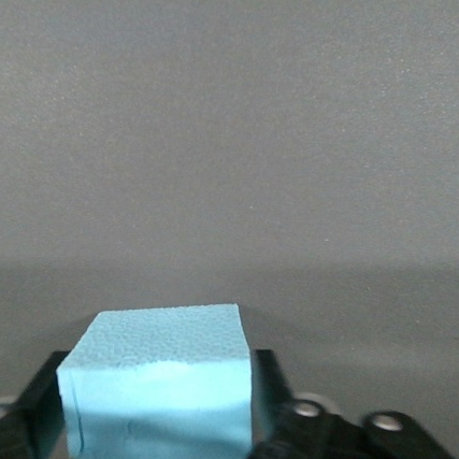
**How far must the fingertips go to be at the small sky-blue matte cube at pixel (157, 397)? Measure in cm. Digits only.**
3.7

